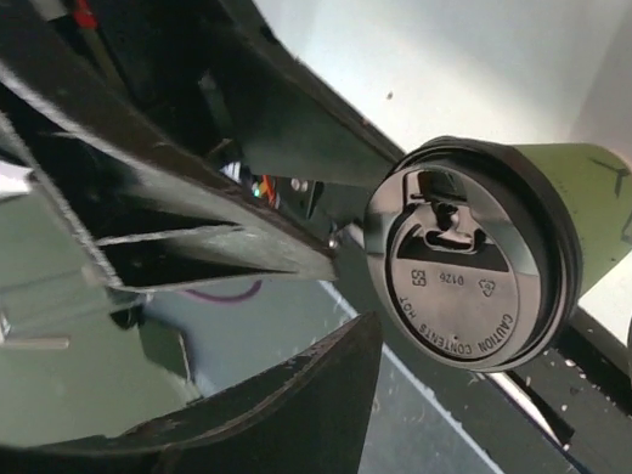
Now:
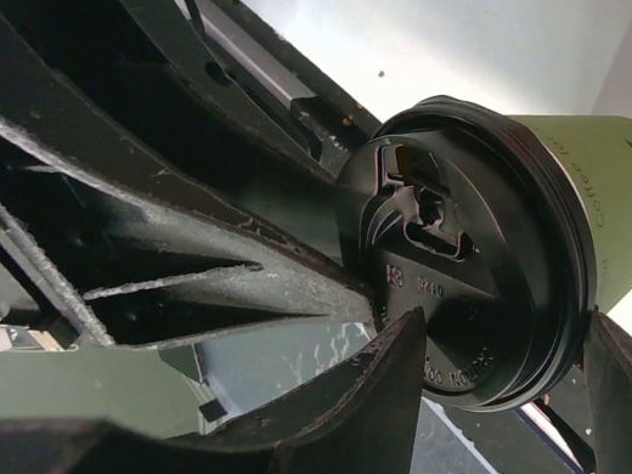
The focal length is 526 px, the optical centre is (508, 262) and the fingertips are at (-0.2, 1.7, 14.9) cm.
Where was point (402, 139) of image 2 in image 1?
[423, 166]
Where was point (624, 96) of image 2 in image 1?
[596, 126]
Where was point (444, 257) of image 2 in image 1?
[460, 252]
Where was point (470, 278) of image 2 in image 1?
[486, 264]
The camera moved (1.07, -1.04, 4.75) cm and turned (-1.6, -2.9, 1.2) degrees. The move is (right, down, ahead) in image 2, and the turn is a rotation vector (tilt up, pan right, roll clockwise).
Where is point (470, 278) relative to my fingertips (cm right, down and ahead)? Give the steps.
Match in image 1: (486, 264)
Lens distortion: small
Without the rotation = (486, 264) rotated by (1.6, 2.9, -1.2) degrees = (513, 249)
Shift in x = 513 - 470 = 43 px
Pixels from centre = 513 - 508 = 5 px
Depth = (focal length * move right - pixels from centre * move ahead) / shift = (526 * 1.07 - 5 * 4.75) / 43 = (562.82 - 23.75) / 43 = 539.07 / 43 = 12.5 cm
Right of the camera = (x - centre x) * depth / focal length = (470 - 508) * 12.5 / 526 = -0.9 cm
Down from the camera = (y - centre y) * depth / focal length = (278 - 262) * 12.5 / 526 = 0.4 cm
Offset = (right, down, depth) - fingertips = (-0.9, 0.4, 12.5) - (-0.2, 1.7, 14.9) = (-0.7, -1.3, -2.4) cm
Is that point where the fingertips would close? no
